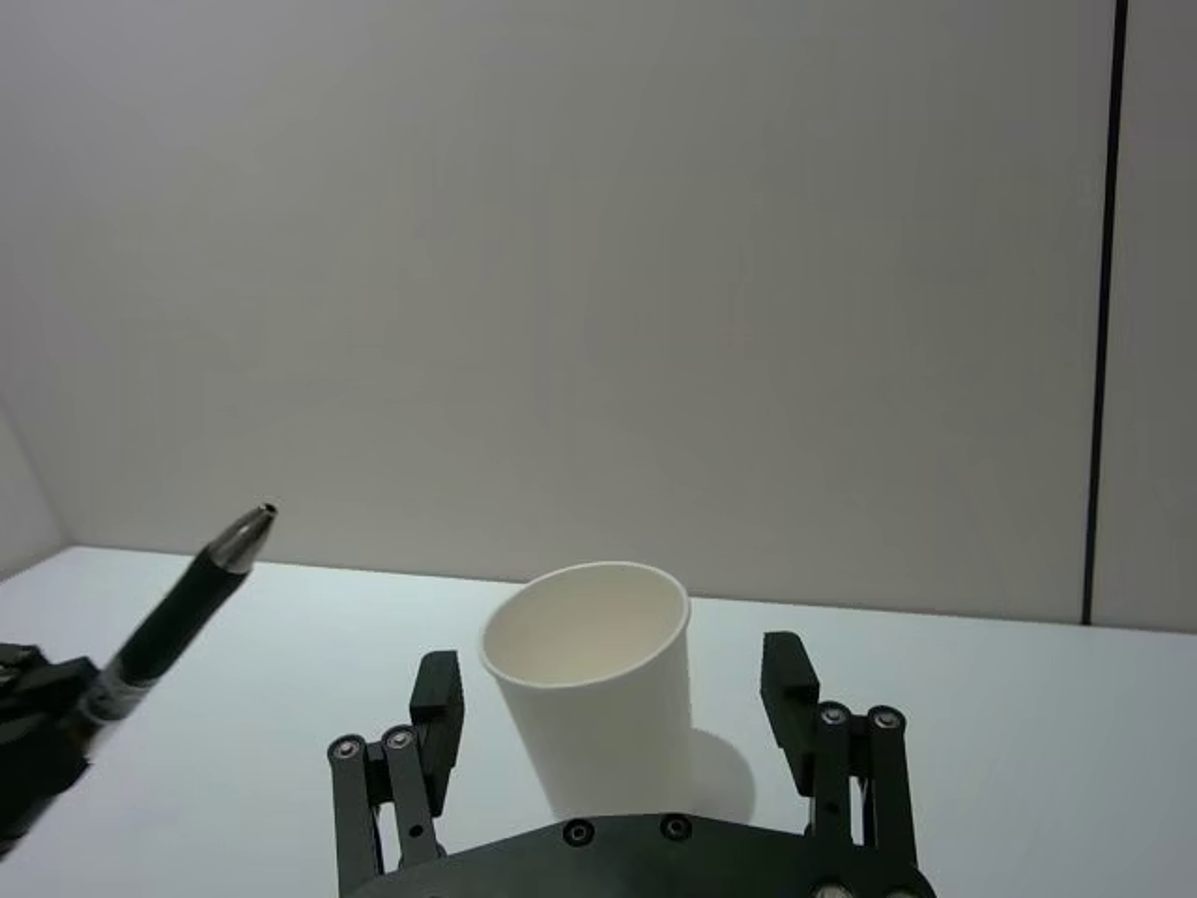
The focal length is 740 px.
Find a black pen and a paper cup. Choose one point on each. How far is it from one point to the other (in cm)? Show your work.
Black pen: at (221, 565), depth: about 15.8 cm
Paper cup: at (584, 650), depth: about 34.7 cm
Difference in the image plane: about 10.3 cm
Depth difference = 34.7 - 15.8 = 18.9 cm
Straight-line distance = sqrt(difference in the image plane^2 + depth difference^2) = sqrt(10.3^2 + 18.9^2) = 21.5 cm
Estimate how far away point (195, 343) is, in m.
0.598
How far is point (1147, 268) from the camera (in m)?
0.327
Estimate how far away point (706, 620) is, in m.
0.485
